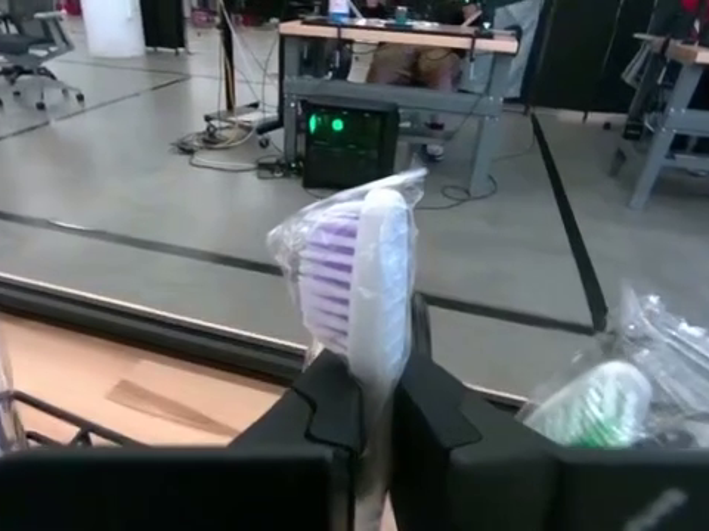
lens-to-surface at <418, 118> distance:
10.5 feet
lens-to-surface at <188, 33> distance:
20.2 feet
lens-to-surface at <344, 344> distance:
0.3 feet
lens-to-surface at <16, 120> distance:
11.4 feet
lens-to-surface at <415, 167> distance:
10.7 feet
